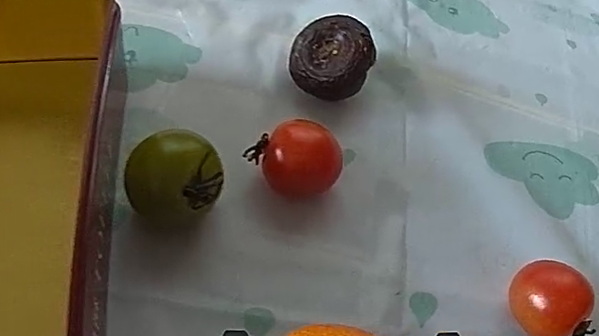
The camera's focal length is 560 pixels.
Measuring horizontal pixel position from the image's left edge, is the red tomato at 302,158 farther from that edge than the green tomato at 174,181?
yes

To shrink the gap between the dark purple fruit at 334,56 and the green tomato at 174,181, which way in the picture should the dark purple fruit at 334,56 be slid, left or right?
left

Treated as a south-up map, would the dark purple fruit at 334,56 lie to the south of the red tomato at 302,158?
yes

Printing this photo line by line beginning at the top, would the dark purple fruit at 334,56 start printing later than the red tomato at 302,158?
no

